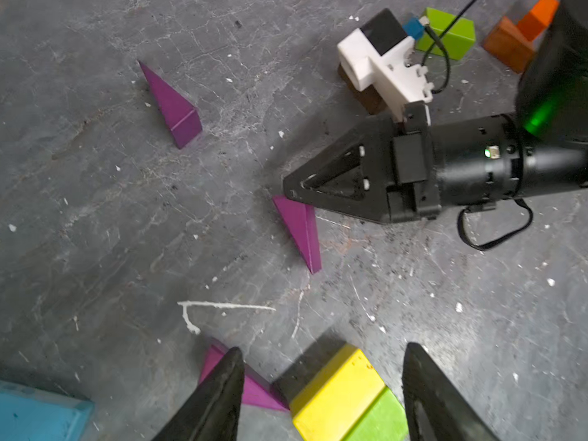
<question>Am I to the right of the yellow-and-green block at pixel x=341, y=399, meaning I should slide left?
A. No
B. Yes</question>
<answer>A</answer>
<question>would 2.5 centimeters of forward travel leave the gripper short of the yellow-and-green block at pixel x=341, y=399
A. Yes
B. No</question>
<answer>A</answer>
